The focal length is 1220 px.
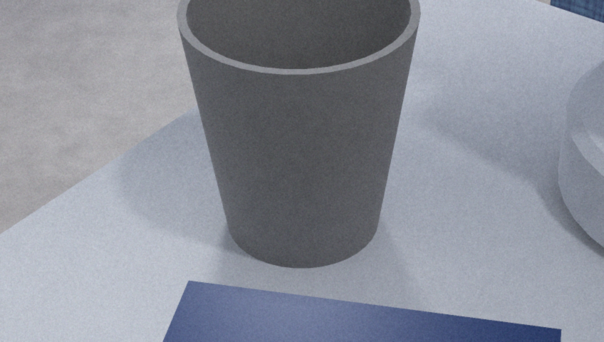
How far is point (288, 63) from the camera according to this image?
43.2 centimetres

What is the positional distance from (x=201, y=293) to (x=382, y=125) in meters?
0.086

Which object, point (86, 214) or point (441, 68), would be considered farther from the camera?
point (441, 68)

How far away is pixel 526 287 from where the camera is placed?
0.405 meters

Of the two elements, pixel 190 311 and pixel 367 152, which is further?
pixel 367 152

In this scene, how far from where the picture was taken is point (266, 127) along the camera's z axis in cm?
37.1

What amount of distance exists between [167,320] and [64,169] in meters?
1.430

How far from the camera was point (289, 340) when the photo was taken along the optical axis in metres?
0.322

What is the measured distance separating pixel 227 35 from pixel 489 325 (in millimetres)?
146

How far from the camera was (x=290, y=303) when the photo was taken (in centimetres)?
33.3

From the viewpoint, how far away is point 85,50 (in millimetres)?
2061

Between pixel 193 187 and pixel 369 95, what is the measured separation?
0.349 feet

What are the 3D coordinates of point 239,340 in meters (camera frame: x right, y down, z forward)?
(-0.016, 0.045, 0.322)

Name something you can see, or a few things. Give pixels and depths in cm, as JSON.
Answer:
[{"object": "cup", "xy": [300, 123], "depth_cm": 36.8}]

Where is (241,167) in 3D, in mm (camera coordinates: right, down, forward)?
(-19, -1, 390)

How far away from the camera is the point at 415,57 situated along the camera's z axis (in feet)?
1.714

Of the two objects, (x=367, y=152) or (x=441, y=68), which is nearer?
(x=367, y=152)

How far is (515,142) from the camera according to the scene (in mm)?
471
